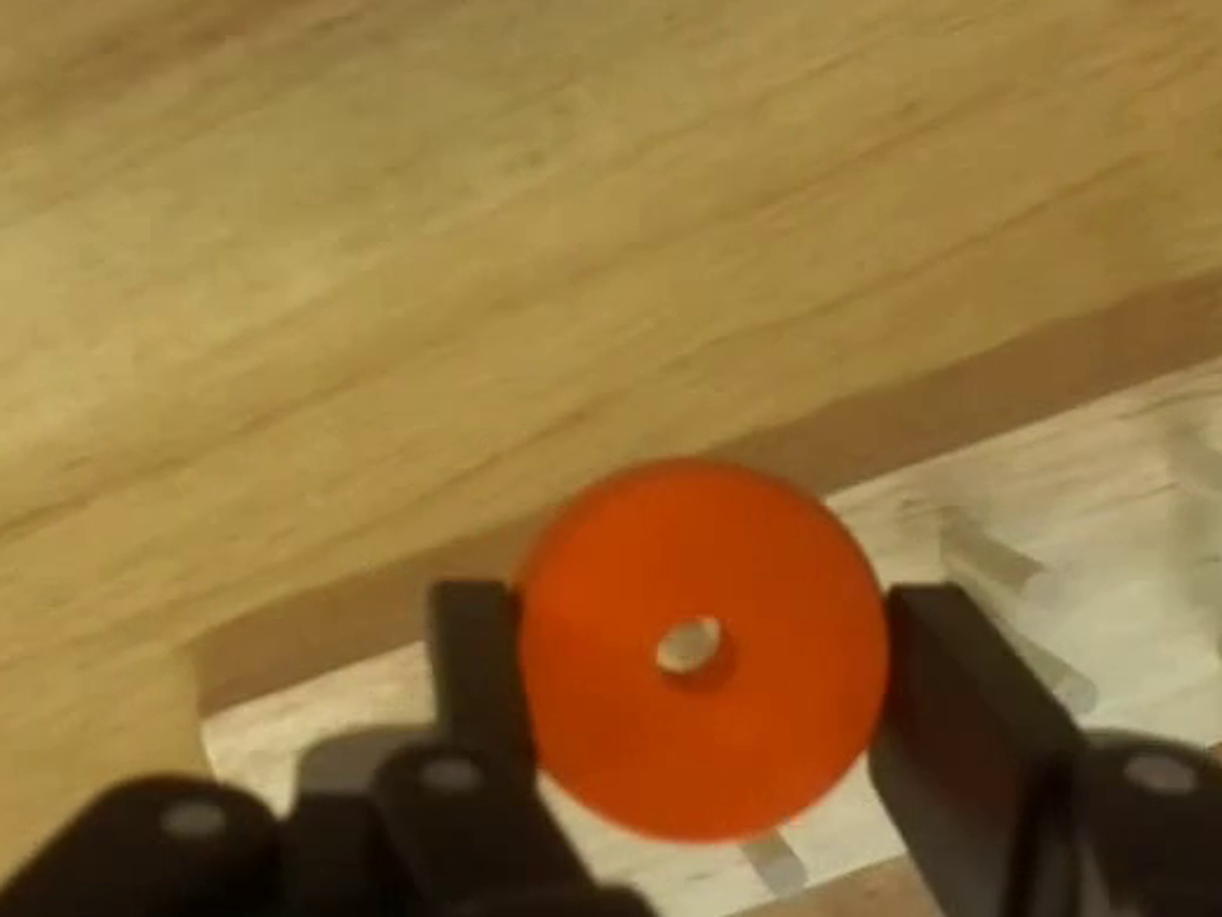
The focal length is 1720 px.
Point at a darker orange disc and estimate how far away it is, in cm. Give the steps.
Pixel: (694, 741)
Edge pixels: (703, 462), (703, 840)
Size in pixels = 840 - 462 = 378 px
Real size ≈ 3.7 cm
Depth = focal length × real size / size in pixels = 1720 × 3.7 / 378 = 16.8 cm
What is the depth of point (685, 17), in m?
0.231
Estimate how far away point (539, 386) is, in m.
0.240
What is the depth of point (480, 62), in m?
0.230
